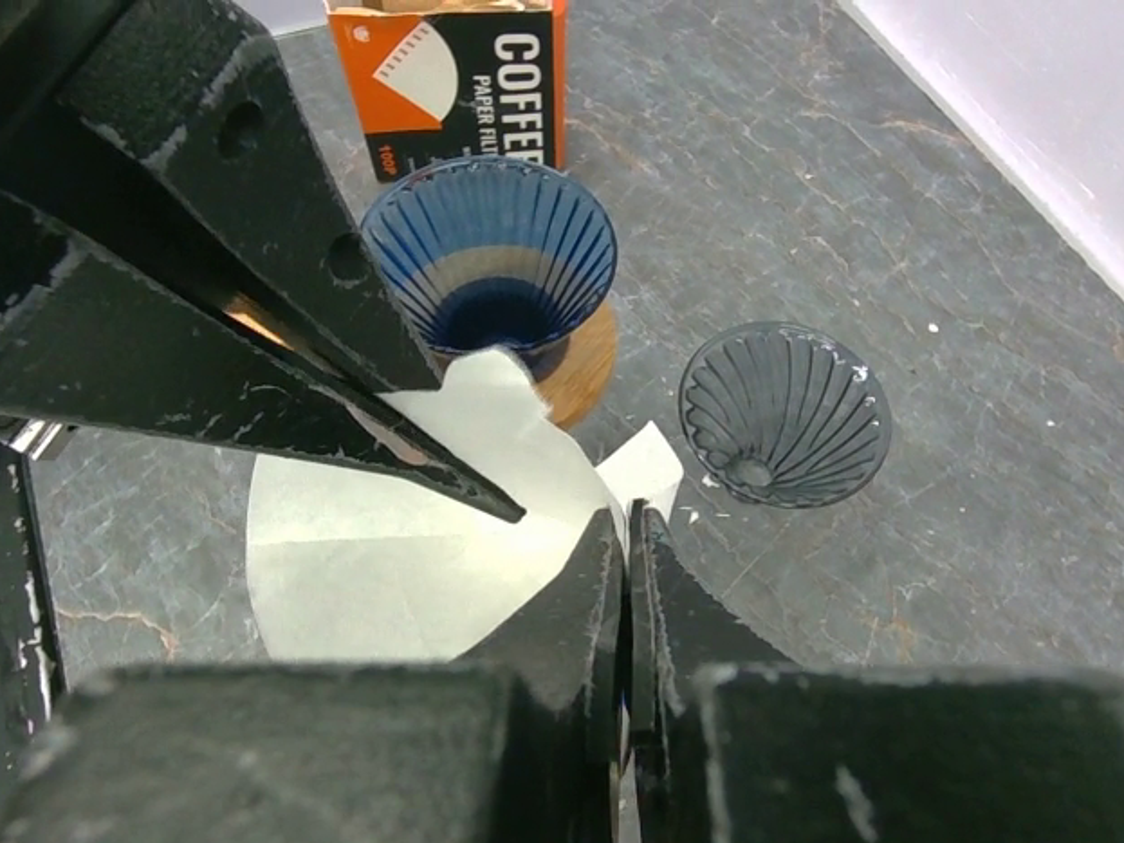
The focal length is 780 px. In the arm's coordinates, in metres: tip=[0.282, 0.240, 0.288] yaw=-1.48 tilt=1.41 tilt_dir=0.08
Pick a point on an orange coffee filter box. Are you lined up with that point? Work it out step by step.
Orange coffee filter box: pixel (451, 62)
Spot straight below the gripper: (583, 746)
Offset right in the image ≈ -0.100 m
Offset up in the image ≈ 0.385 m
Image right, in the arm's axes = (cos(yaw), sin(yaw)) = (cos(-1.48), sin(-1.48)) = (0.091, -0.996)
Image up, in the arm's axes = (-sin(yaw), cos(yaw)) = (0.996, 0.091)
Move = offset right × image right + offset up × image up = -0.100 × (0.091, -0.996) + 0.385 × (0.996, 0.091) = (0.374, 0.135) m
New position = tip + move = (0.282, 0.240) + (0.374, 0.135) = (0.656, 0.375) m
Distance to move = √(0.374² + 0.135²) = 0.398 m
Lined up (within 0.02 m)? 0.398 ≥ 0.02, so no
